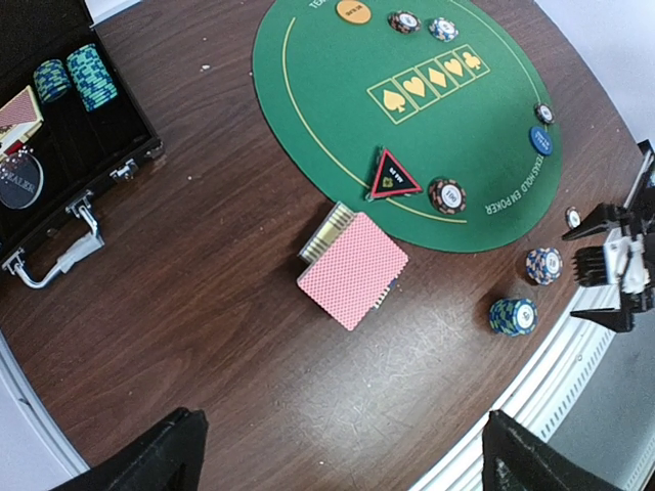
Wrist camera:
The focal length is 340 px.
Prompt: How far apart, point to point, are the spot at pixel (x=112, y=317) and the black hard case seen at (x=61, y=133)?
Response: around 8.1 inches

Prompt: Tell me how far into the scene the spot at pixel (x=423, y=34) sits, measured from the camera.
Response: around 16.7 inches

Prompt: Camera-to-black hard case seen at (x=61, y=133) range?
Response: around 10.7 inches

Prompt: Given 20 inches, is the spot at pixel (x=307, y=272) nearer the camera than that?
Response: yes

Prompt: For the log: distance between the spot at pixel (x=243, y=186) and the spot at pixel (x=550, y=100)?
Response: around 20.8 inches

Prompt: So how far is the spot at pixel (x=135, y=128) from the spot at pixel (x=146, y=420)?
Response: around 11.4 inches

